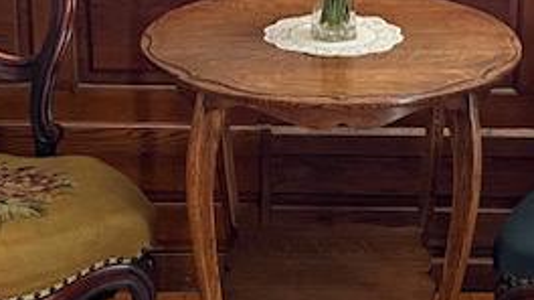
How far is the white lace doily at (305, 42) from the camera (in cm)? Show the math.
Edge pixels: (263, 34), (404, 37)
Real size ≈ 25.4 cm
Size in the image = √((404 - 263)² + (37 - 34)²) = 141 px
Focal length ≈ 1150 px
Depth = focal length · real size / size in the image = 1150 · 25.4 / 141 = 207.2 cm
